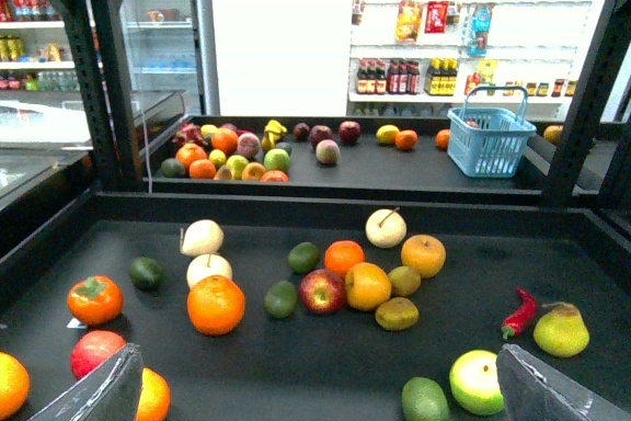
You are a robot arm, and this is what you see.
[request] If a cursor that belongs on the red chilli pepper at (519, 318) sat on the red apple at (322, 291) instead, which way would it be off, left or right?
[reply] left
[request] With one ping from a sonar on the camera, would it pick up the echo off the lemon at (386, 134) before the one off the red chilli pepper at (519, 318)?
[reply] no
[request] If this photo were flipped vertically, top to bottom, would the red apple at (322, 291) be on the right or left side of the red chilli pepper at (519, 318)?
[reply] left
